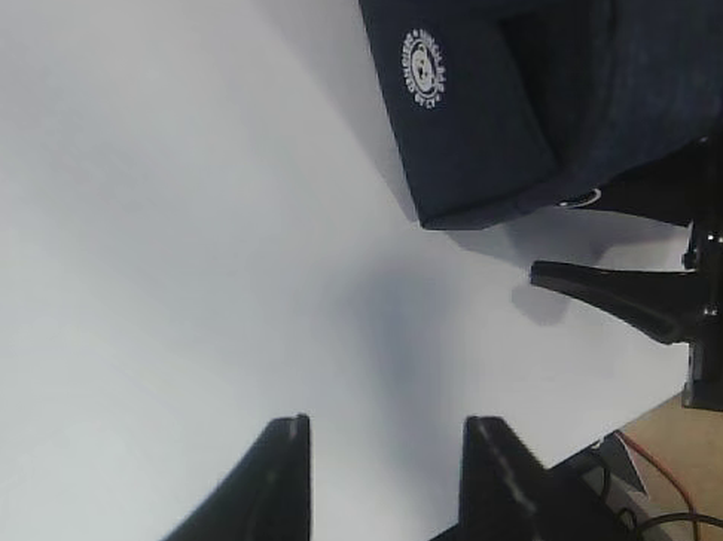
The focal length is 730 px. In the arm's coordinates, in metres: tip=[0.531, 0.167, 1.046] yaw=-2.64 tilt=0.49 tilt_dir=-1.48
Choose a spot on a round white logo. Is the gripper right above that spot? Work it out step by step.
Round white logo: at (423, 67)
Spot straight below the gripper: (277, 387)
Offset right in the picture ≈ 0.058 m
Offset up in the picture ≈ 0.145 m
Picture right, in the arm's axes = (cos(yaw), sin(yaw)) = (cos(-2.64), sin(-2.64)) = (-0.877, -0.481)
Picture up, in the arm's axes = (-sin(yaw), cos(yaw)) = (0.481, -0.877)
Move = offset right × picture right + offset up × picture up = 0.058 × (-0.877, -0.481) + 0.145 × (0.481, -0.877) = (0.019, -0.155) m
Goal = tip + move = (0.531, 0.167) + (0.019, -0.155) = (0.550, 0.012) m
Length of the move = √(0.019² + (-0.155)²) = 0.156 m
Lined up (within 0.02 m)? 0.156 ≥ 0.02, so no
